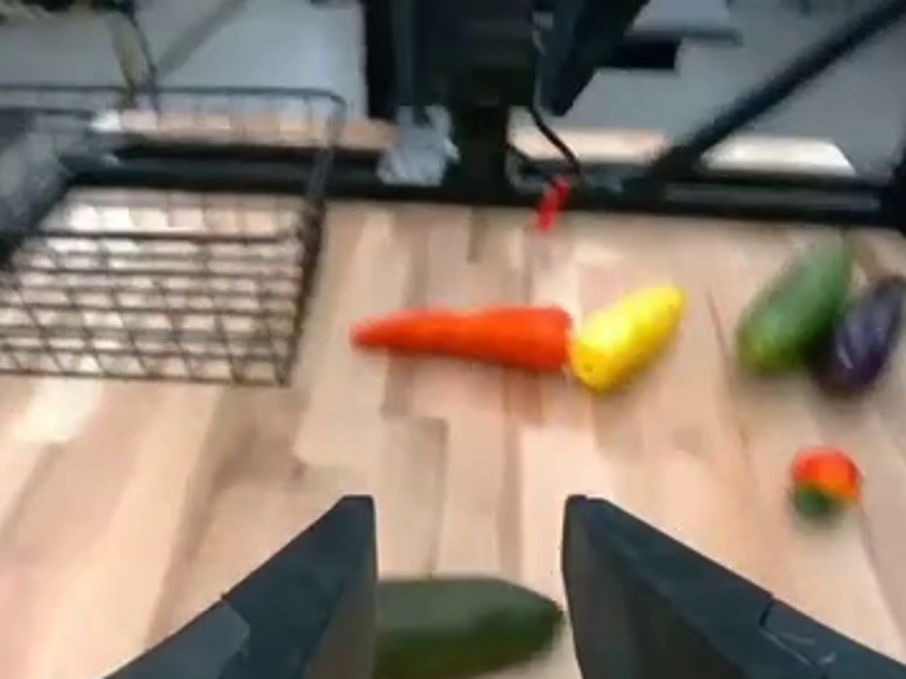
Side of the gripper the orange carrot is on (as seen in the image): right
the depth move for the orange carrot to reach the green cucumber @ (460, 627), relative to the camera, is closer
The answer for where the orange carrot is vertically in the image relative to the green cucumber is up.
